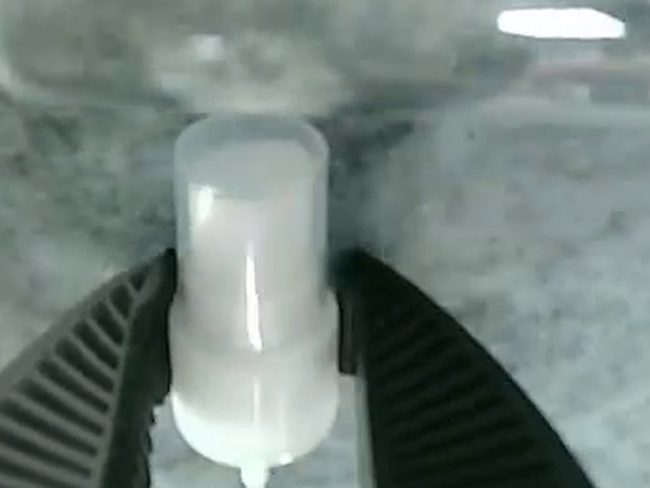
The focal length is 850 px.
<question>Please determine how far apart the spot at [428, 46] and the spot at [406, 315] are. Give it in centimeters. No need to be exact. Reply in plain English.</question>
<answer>distance from the spot at [428, 46] to the spot at [406, 315] is roughly 3 cm</answer>
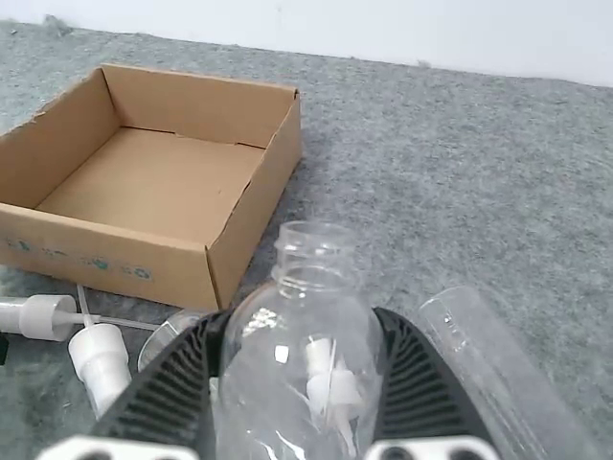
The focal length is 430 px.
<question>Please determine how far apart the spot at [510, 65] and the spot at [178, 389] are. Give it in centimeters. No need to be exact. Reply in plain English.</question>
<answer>distance from the spot at [510, 65] to the spot at [178, 389] is roughly 43 cm</answer>
